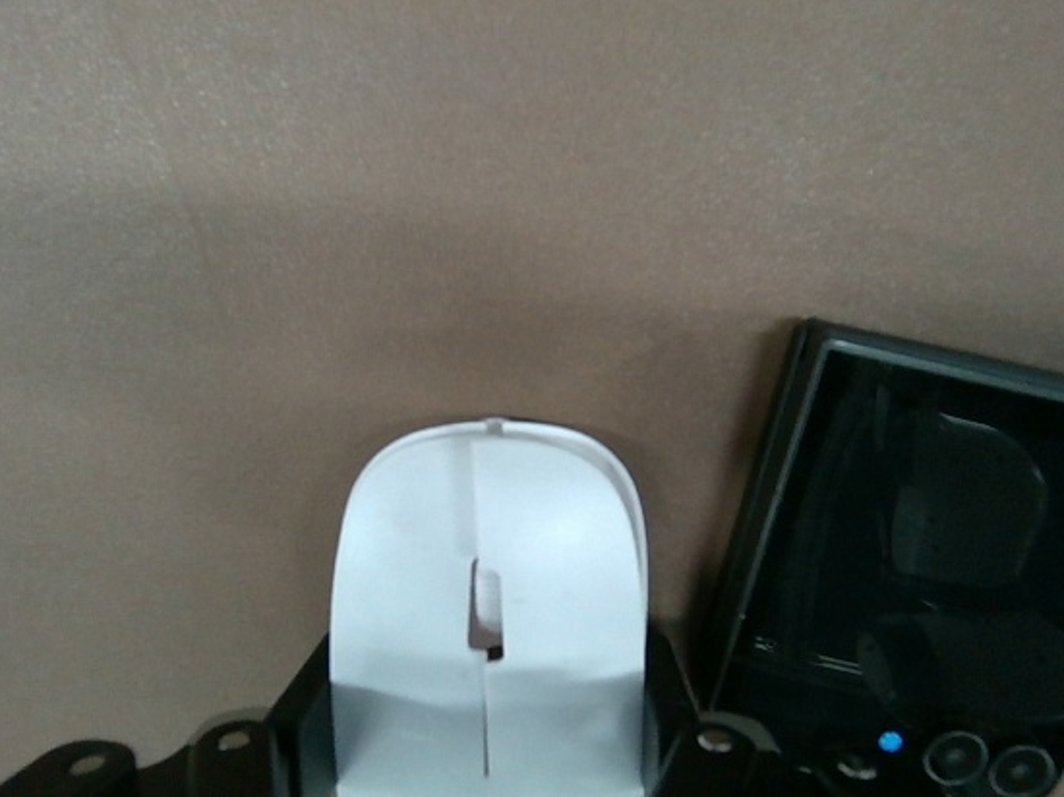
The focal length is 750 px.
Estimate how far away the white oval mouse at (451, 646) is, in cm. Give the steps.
Actual size ≈ 5.4 cm
Edges: (331, 646), (643, 646)
Size in the image = 643 − 331 = 312 px
Depth = focal length × actual size ÷ size in the image = 750 × 5.4 ÷ 312 = 13.0 cm
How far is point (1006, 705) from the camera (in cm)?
14.3
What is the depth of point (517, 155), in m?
0.13
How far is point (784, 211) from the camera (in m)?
0.13
